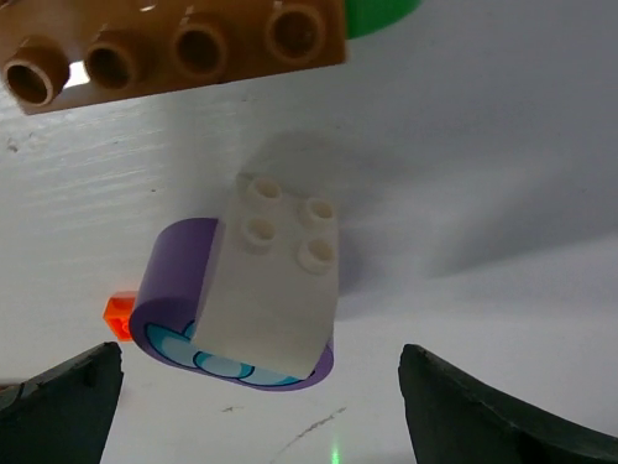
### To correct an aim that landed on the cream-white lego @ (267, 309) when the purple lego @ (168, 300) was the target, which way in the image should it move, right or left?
Left

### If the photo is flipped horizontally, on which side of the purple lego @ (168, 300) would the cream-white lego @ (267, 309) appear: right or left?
Left

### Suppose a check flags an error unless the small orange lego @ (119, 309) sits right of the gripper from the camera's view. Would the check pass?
No

